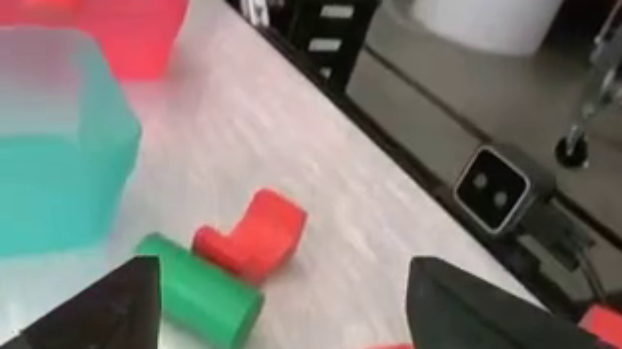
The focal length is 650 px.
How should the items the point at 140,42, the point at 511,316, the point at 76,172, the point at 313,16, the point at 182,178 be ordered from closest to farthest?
the point at 511,316 → the point at 76,172 → the point at 182,178 → the point at 140,42 → the point at 313,16

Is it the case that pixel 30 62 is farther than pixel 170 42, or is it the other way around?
pixel 170 42

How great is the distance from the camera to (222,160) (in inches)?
16.40

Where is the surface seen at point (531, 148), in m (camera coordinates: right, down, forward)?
(0.795, -0.096, 2.525)

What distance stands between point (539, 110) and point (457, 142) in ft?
2.046

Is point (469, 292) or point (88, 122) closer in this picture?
point (469, 292)

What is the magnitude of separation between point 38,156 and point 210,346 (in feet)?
0.374

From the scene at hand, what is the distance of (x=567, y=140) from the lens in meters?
2.492

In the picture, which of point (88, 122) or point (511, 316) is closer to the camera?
point (511, 316)

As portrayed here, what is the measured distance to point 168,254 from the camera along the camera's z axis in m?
0.288

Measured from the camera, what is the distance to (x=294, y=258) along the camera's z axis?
0.357 m

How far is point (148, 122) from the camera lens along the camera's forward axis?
0.430 m

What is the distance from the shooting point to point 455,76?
2.958 m

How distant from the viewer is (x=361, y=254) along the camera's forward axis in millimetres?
378

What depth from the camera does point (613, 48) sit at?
7.597 feet

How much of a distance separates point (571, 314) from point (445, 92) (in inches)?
96.82

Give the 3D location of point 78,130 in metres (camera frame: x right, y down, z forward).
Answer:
(-0.143, -0.027, 0.382)

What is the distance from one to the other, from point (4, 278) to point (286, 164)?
203 mm

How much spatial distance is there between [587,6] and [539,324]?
3942 millimetres

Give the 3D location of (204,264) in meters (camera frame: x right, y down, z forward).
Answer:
(-0.049, 0.041, 0.289)

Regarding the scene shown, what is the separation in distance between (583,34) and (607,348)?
398.0cm

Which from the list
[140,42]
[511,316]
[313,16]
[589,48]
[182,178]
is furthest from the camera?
[589,48]

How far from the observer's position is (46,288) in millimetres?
287
